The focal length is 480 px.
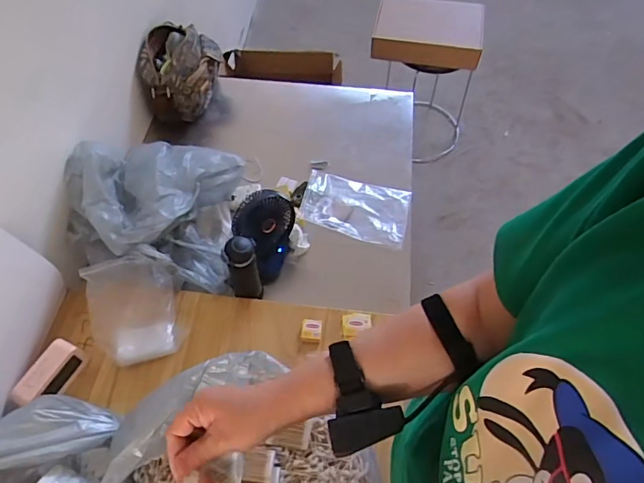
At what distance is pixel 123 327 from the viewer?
41.10 inches

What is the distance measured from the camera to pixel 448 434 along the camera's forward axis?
1.349 feet

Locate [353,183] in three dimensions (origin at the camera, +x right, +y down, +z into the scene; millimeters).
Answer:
(90, -168, 1378)

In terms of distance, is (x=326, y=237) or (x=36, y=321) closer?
(x=36, y=321)

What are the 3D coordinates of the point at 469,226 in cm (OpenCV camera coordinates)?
(59.2, -6.1, 191.0)

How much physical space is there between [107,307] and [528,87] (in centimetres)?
203.8

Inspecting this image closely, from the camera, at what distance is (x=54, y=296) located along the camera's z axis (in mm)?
1006

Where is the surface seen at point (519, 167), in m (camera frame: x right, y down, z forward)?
(0.850, -0.317, 2.048)

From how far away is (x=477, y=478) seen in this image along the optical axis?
0.344m

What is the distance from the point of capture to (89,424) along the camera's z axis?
82.5 centimetres

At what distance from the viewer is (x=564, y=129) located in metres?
2.183

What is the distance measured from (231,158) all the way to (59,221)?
443 mm

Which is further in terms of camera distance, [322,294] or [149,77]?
[149,77]

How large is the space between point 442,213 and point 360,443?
5.254 ft

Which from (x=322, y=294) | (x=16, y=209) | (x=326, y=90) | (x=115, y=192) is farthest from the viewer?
(x=326, y=90)

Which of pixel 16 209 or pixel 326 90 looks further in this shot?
pixel 326 90

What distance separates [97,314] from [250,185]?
1.717 ft

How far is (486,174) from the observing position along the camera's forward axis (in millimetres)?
2018

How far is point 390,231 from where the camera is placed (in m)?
1.292

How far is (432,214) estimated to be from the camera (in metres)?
1.952

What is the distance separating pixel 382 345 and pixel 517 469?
0.614 ft

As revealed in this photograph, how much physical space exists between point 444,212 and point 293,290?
958 mm

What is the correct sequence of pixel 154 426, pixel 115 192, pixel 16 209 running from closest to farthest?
pixel 154 426, pixel 16 209, pixel 115 192
